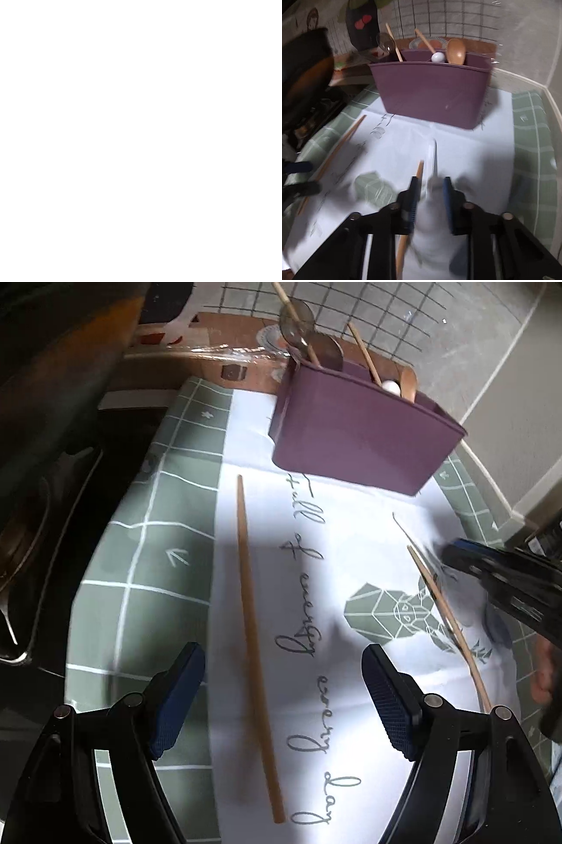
Is it the case that pixel x=432, y=68 is closer to the camera than the purple utensil holder near x=431, y=92? Write 1 for yes and 0 for no.

1

Range to the wooden spoon near x=455, y=54, in cm?

16.9 centimetres.

What's nearer the camera in this picture, pixel x=362, y=59 or pixel x=459, y=55?

Pixel x=459, y=55.

Depth check: which is nearer the camera, pixel x=386, y=223 or pixel x=461, y=92?

Pixel x=386, y=223.

